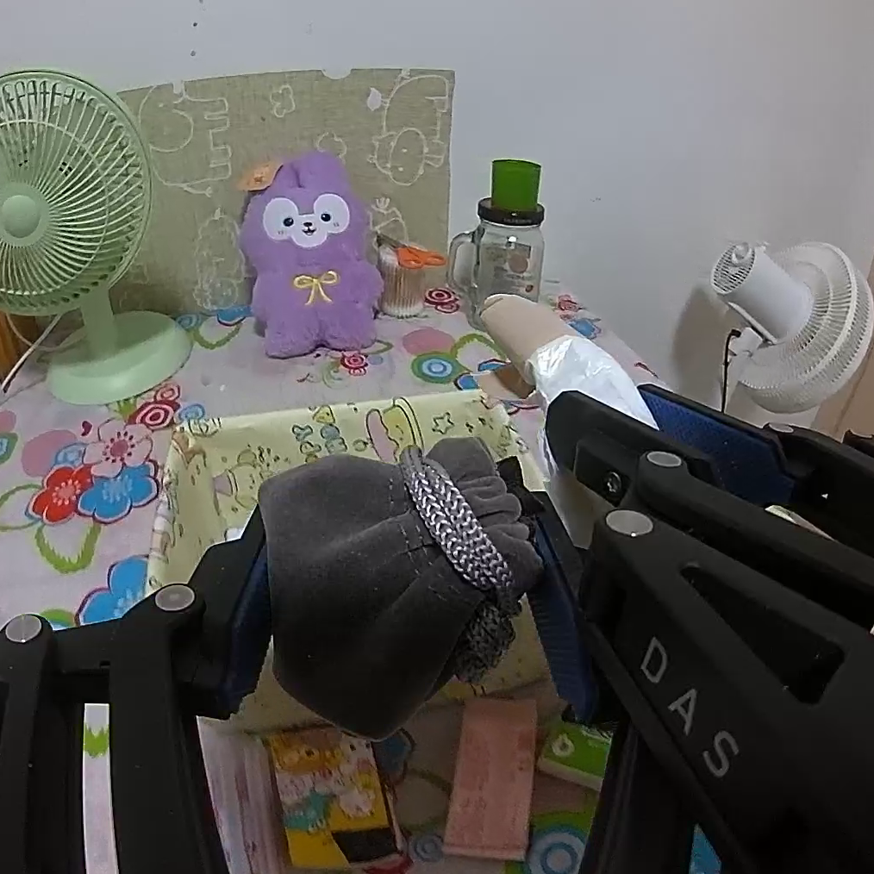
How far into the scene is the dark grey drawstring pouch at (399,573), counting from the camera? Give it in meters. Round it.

0.08

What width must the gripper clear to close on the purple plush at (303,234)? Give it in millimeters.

119

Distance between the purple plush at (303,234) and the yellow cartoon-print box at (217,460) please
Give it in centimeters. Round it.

29

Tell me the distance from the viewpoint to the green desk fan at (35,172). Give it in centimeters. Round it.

31

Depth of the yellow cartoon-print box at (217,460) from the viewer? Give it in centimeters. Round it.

30

